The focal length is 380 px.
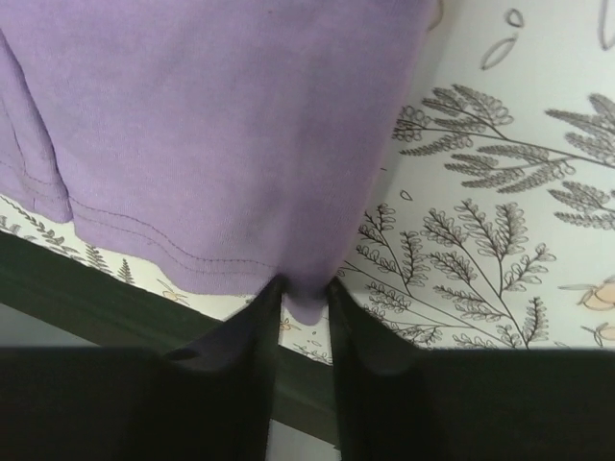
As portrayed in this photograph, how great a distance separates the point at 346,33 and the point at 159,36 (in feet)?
0.16

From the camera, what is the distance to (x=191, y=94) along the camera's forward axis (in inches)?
4.08

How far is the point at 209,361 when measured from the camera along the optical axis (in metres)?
0.07

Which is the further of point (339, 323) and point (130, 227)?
point (130, 227)

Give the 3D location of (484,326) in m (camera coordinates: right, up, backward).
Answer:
(0.065, -0.034, -0.139)

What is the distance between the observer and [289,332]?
0.621 ft

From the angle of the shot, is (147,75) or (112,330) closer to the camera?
(147,75)

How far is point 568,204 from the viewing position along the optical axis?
0.317ft

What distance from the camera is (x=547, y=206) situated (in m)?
0.10

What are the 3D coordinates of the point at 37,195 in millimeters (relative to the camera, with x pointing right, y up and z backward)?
(-107, 16, -148)

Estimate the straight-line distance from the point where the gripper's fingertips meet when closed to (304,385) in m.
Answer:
0.11

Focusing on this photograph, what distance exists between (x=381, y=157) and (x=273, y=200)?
38 millimetres

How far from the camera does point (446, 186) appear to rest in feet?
0.34

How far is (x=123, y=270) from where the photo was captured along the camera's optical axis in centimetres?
20.0

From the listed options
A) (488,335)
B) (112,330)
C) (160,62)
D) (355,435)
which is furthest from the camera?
(112,330)

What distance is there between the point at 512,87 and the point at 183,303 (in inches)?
7.10

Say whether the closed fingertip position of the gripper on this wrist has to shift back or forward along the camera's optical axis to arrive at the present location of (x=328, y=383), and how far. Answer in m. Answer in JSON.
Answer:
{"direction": "forward", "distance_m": 0.066}

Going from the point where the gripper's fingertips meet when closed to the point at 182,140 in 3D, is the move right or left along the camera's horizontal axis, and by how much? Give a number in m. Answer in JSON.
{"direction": "left", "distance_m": 0.037}

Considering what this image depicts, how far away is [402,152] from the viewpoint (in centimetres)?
10.2

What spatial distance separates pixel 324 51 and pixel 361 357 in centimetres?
6.7

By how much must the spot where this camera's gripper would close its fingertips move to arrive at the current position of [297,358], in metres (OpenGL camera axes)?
(-0.004, -0.049, -0.057)

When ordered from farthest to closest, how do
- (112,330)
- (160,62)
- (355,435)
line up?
(112,330) → (160,62) → (355,435)

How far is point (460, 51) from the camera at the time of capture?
0.08 m

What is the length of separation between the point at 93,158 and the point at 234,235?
5.6cm

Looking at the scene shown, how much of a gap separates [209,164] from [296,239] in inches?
1.46

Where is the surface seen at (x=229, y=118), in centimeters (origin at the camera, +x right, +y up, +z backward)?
(-2.2, 3.3, -10.6)

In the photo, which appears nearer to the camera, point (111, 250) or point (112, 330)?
point (111, 250)
